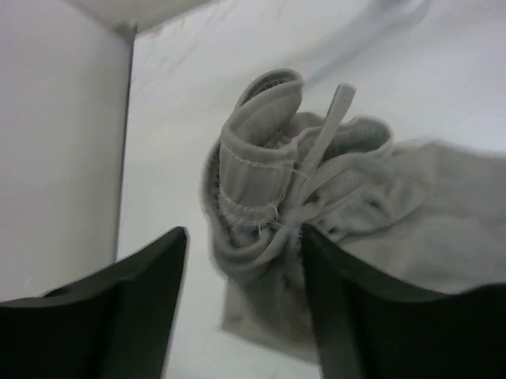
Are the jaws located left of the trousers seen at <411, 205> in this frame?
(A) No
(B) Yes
B
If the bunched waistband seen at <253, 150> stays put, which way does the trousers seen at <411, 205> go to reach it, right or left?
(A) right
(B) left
B
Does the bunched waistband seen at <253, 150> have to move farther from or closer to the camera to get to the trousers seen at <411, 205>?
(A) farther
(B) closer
A
